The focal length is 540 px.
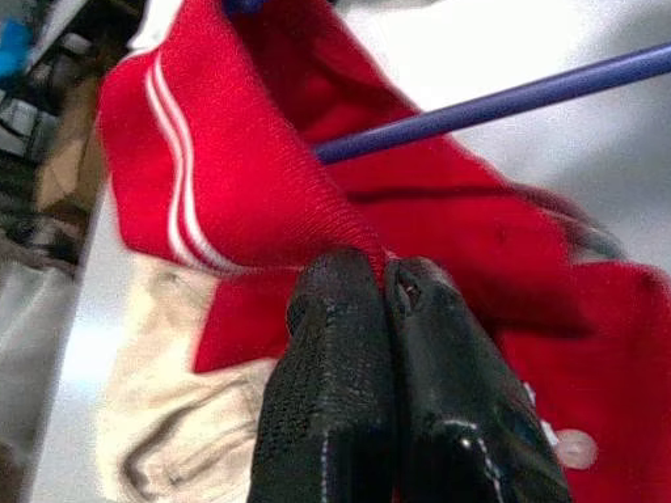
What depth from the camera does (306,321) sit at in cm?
7.1

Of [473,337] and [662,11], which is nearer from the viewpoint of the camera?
[473,337]

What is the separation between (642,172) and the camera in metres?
0.243

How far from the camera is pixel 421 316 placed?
0.231 feet

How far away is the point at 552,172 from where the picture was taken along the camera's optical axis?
27.3cm

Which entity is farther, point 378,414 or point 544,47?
point 544,47

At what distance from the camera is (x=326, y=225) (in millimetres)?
98

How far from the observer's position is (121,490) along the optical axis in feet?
1.168

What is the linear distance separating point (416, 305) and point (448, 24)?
0.331m

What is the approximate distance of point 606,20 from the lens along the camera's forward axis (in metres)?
0.278

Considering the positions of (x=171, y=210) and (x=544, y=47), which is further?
(x=544, y=47)

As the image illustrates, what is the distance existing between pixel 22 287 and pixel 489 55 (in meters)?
1.183

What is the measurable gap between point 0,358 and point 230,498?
924 mm

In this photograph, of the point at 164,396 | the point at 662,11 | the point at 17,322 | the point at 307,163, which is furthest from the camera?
the point at 17,322

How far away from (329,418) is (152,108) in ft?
0.416

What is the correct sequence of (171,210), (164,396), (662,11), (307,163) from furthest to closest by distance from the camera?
(164,396) > (662,11) > (171,210) > (307,163)

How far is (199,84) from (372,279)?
82 mm

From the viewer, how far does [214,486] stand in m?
0.343

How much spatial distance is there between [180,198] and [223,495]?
0.858 ft

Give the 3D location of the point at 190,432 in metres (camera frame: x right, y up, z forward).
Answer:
(-0.098, -0.123, 0.361)

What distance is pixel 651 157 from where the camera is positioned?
9.53 inches

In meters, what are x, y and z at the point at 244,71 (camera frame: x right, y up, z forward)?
(-0.021, 0.042, 0.123)

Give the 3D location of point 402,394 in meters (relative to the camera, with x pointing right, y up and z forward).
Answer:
(0.008, -0.017, 0.064)
